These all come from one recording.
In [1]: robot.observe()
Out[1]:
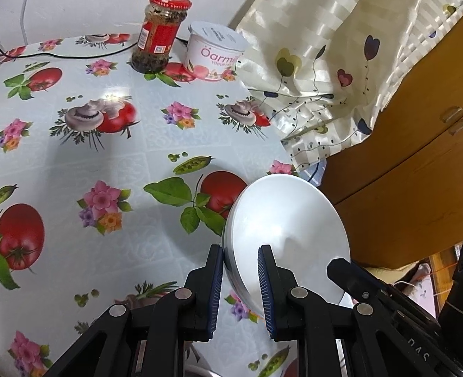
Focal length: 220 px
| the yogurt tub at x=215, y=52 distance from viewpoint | 308 millimetres |
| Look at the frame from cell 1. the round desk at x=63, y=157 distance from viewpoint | 187 millimetres |
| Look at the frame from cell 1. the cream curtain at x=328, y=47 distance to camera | 420 millimetres |
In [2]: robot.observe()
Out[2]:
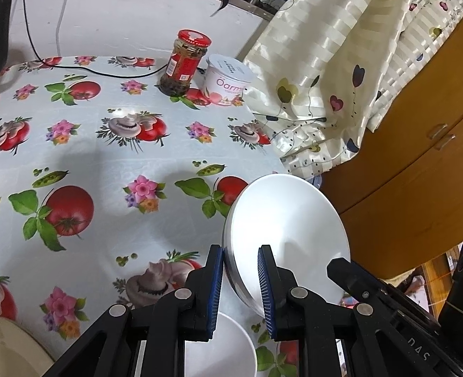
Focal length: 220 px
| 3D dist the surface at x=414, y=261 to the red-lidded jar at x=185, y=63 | 1073 millimetres |
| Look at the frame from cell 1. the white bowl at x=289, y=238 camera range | 178 millimetres |
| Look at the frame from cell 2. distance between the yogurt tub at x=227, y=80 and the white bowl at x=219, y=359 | 458 millimetres |
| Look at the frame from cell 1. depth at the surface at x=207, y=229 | 228 millimetres |
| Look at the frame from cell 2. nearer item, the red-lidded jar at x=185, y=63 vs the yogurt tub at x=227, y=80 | The red-lidded jar |
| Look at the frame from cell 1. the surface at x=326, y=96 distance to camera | 489 millimetres |
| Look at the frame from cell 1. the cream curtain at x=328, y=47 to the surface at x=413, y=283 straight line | 1184 millimetres |
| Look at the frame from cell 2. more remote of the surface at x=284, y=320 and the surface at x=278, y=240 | The surface at x=278, y=240 |
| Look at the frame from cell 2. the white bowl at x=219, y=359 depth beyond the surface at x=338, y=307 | 96 millimetres |
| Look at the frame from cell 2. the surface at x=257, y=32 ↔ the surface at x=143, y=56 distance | 328 millimetres |
